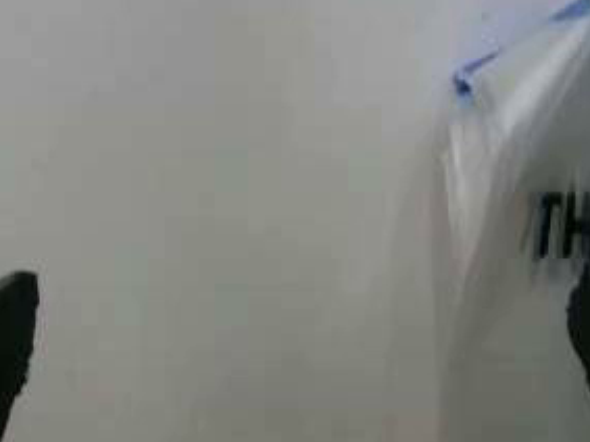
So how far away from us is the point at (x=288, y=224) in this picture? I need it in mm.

434mm

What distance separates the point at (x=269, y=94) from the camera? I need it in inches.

16.8in

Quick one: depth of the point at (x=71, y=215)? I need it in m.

0.419m

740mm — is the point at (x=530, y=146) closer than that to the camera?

Yep

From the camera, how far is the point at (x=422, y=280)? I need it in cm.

44.5cm

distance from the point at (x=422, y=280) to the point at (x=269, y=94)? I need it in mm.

133mm

